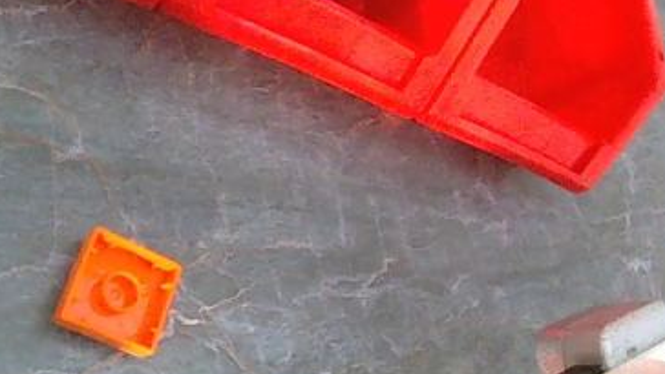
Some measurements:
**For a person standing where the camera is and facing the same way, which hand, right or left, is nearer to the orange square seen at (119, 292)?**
Left.

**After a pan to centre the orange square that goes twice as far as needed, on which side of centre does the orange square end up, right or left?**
Right.

